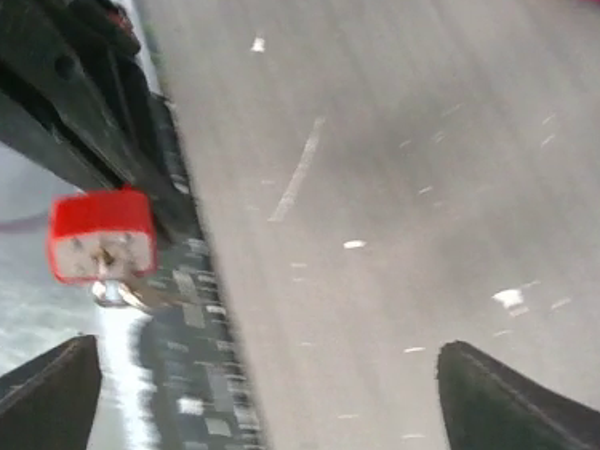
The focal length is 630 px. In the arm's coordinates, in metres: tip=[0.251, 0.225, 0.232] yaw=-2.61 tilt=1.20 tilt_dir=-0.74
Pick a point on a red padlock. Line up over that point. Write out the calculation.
Red padlock: pixel (101, 239)
Spot straight below the gripper: (534, 387)
Offset right in the image ≈ -0.067 m
Offset up in the image ≈ 0.040 m
Image right, in the arm's axes = (cos(yaw), sin(yaw)) = (cos(-2.61), sin(-2.61)) = (-0.862, -0.507)
Image up, in the arm's axes = (-sin(yaw), cos(yaw)) = (0.507, -0.862)
Move = offset right × image right + offset up × image up = -0.067 × (-0.862, -0.507) + 0.040 × (0.507, -0.862) = (0.078, -0.001) m
New position = tip + move = (0.251, 0.225) + (0.078, -0.001) = (0.329, 0.224) m
Distance to move = √(0.078² + (-0.001)²) = 0.078 m
Lined up before the move (within 0.02 m)? 0.078 ≥ 0.02, so no
